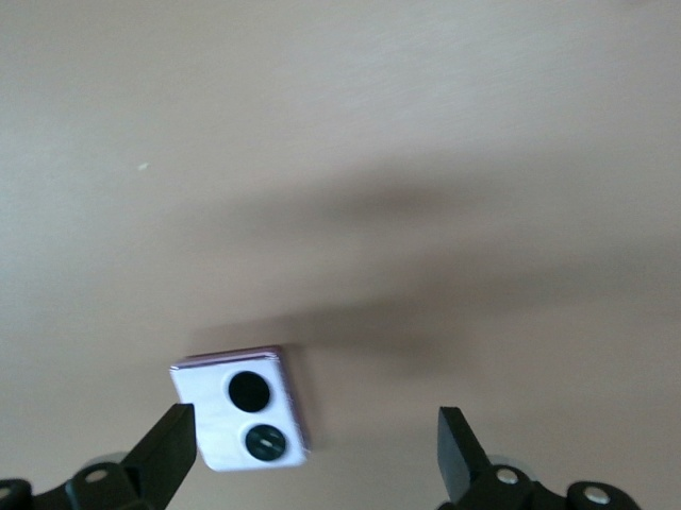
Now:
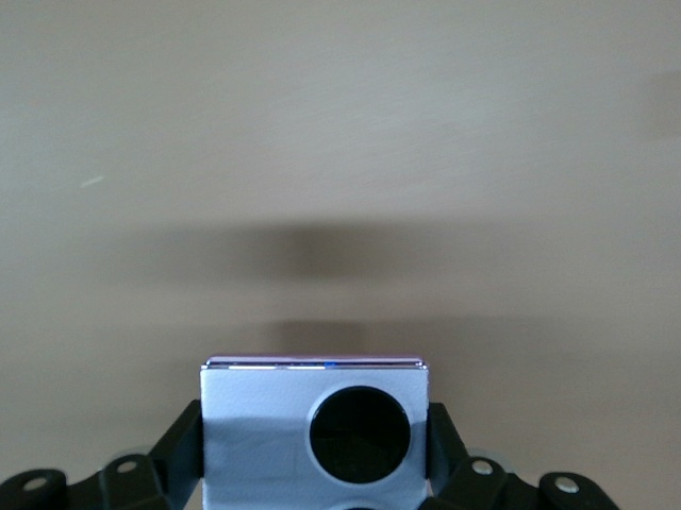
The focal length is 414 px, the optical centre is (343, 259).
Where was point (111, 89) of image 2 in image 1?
[130, 91]
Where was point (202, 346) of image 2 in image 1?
[248, 287]
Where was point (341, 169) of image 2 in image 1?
[326, 114]
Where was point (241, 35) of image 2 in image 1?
[218, 17]
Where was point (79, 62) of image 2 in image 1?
[102, 74]
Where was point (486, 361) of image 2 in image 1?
[489, 259]
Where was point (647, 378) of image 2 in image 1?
[648, 249]
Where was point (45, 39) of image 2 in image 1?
[74, 63]
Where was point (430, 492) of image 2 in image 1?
on the gripper
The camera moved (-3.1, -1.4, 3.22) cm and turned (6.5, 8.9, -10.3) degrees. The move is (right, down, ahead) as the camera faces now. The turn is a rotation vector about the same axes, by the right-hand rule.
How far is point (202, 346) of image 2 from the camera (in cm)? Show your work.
Match in image 1: (248, 287)
Lens distortion: small
With the camera's turn undone = (248, 287) rotated by (-6.5, -8.9, 10.3) degrees = (168, 313)
Shift in x = 168 - 202 = -34 px
Pixels from centre = 168 - 343 = -175 px
Depth = (focal length * move right - pixels from centre * move ahead) / shift = (414 * (-3.1) - (-175) * 3.22) / (-34) = (-1283.4 - (-563.5)) / (-34) = -719.9 / (-34) = 21.2 cm
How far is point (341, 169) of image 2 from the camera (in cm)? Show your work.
Match in image 1: (326, 114)
Lens distortion: small
With the camera's turn undone = (326, 114) rotated by (-6.5, -8.9, 10.3) degrees = (284, 157)
Shift in x = 284 - 341 = -57 px
Pixels from centre = 284 - 343 = -59 px
Depth = (focal length * move right - pixels from centre * move ahead) / shift = (414 * (-3.1) - (-59) * 3.22) / (-57) = (-1283.4 - (-189.98)) / (-57) = -1093.42 / (-57) = 19.2 cm
